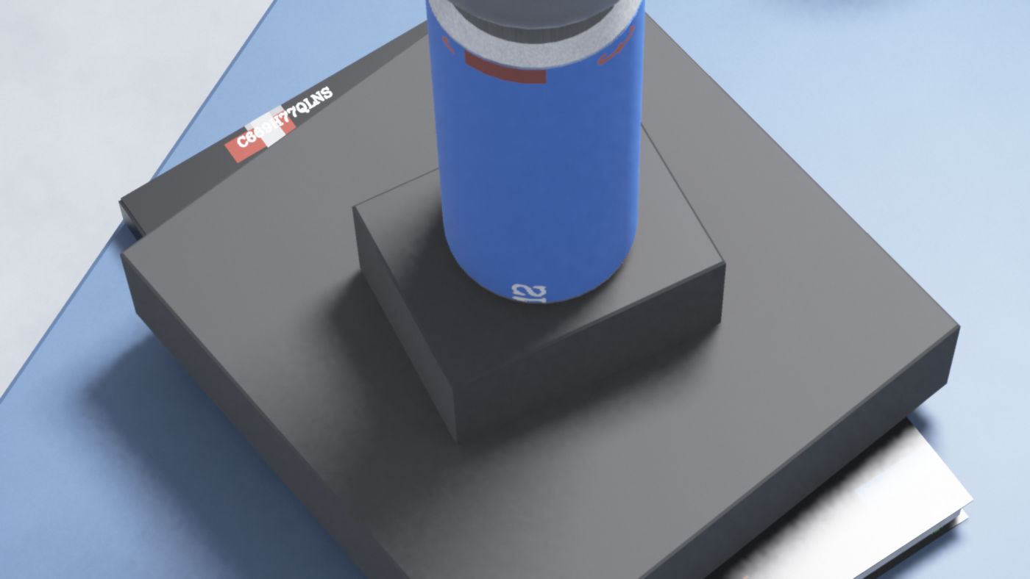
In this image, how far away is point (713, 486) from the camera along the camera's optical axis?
90.4cm

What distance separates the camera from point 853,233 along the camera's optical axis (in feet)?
3.080

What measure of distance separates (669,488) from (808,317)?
66mm

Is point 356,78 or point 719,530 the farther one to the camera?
point 356,78

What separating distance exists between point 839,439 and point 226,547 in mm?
182

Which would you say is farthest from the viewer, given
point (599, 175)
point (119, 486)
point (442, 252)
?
point (119, 486)

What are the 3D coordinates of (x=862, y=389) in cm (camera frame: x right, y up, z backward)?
(9.7, -2.8, -91.7)

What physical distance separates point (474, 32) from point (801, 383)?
0.193 metres

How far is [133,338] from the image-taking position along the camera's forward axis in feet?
3.244

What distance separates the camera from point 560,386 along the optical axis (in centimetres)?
90.9

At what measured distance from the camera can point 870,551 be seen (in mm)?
938

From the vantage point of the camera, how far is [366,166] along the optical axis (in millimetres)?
951

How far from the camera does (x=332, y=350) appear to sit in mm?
925

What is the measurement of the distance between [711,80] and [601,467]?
0.128m

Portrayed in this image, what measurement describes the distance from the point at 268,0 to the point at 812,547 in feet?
3.176

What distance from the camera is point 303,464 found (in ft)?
2.991

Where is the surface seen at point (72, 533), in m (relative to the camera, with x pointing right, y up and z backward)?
(-0.130, -0.072, -0.961)

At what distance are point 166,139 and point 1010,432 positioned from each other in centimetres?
91.6

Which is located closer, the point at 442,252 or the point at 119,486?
the point at 442,252

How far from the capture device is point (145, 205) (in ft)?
3.257

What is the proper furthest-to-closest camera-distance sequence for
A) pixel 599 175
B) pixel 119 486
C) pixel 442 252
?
1. pixel 119 486
2. pixel 442 252
3. pixel 599 175

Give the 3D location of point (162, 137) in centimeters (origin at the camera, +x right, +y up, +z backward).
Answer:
(-19.5, 8.4, -181.2)
